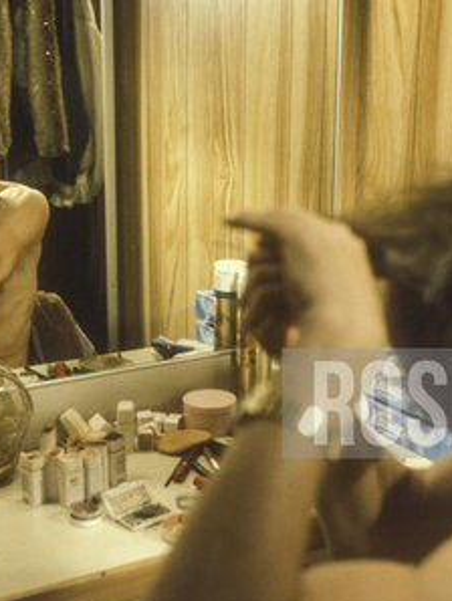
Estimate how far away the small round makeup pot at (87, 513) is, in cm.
118.5
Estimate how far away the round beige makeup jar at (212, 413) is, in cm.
151.2
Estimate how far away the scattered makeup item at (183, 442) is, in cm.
143.2
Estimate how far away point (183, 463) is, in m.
1.362
